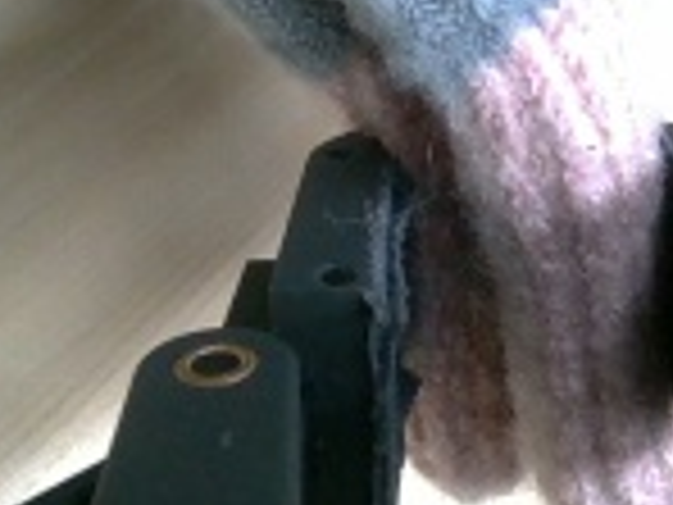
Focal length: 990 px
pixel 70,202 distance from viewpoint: 167 millimetres
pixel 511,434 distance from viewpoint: 98 millimetres
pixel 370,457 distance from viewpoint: 80 millimetres
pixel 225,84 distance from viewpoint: 191 millimetres
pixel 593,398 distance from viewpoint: 92 millimetres
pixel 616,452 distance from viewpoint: 95 millimetres
